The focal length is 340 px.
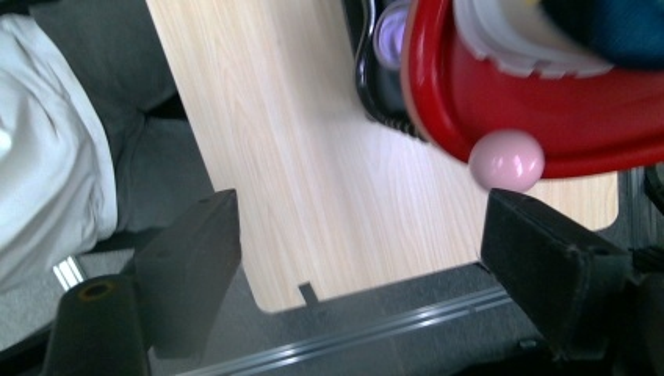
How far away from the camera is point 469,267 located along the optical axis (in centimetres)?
125.4

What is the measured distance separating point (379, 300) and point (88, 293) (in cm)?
131.2

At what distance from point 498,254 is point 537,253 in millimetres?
17

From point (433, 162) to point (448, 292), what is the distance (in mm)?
936

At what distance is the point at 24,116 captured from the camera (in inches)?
17.40

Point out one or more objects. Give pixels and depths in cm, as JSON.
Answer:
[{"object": "pink ball", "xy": [506, 162], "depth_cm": 14.9}]

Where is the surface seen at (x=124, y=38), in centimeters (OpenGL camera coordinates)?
(-31.5, 22.7, -51.5)

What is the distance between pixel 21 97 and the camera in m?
0.445

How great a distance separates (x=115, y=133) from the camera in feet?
1.784

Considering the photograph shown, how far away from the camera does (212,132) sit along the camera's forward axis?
0.476m

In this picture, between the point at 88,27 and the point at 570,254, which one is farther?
the point at 88,27

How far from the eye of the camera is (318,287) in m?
0.540

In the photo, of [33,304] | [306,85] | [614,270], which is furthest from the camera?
[33,304]

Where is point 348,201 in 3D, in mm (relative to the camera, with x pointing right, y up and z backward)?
(25, -21, -510)

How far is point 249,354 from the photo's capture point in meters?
1.348

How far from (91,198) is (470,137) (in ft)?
1.896

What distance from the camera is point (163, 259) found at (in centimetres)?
6.5

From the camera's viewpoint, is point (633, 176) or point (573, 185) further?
point (633, 176)
